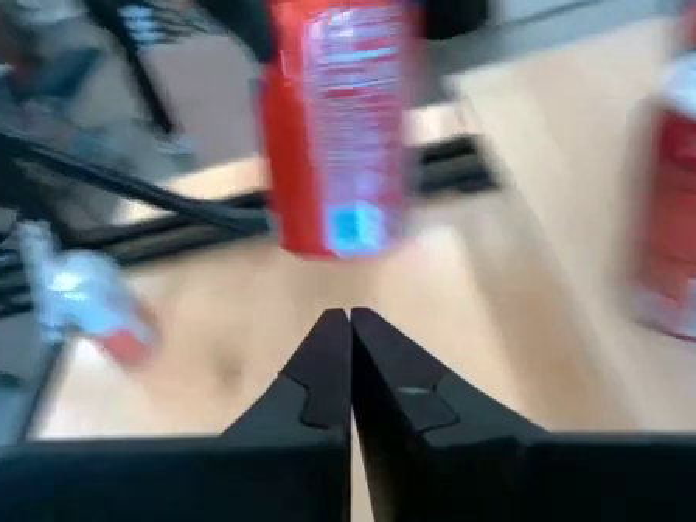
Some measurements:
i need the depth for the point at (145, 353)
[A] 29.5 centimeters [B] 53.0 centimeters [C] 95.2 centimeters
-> B
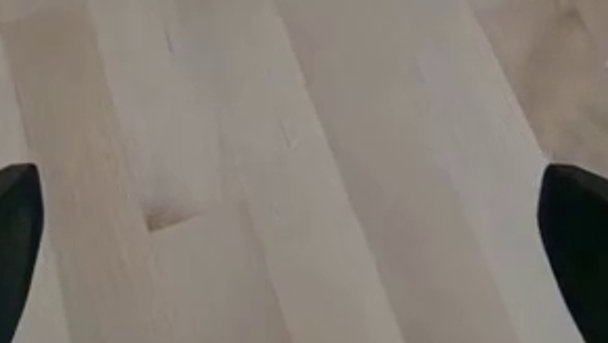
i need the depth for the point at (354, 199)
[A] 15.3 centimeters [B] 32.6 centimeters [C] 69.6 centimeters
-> B
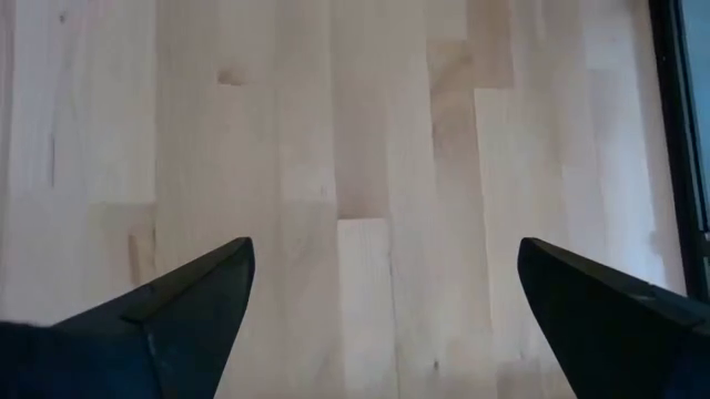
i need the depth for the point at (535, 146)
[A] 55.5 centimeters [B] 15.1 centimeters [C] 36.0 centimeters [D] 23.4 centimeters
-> C
